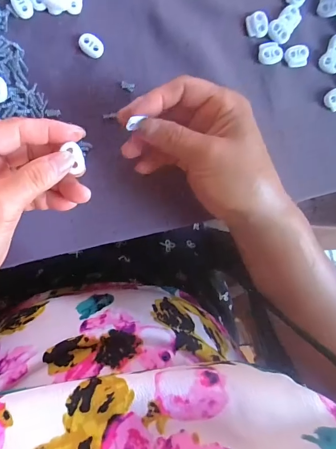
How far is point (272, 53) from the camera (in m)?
0.30
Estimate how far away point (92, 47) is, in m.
0.29
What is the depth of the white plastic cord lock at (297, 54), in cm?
31.3
